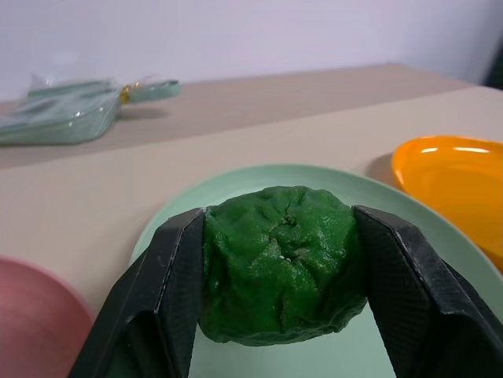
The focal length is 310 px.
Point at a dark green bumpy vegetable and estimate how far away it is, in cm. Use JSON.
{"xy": [279, 264], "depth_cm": 8.1}
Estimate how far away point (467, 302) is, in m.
0.060
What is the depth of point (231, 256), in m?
0.084
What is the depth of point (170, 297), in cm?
6.4
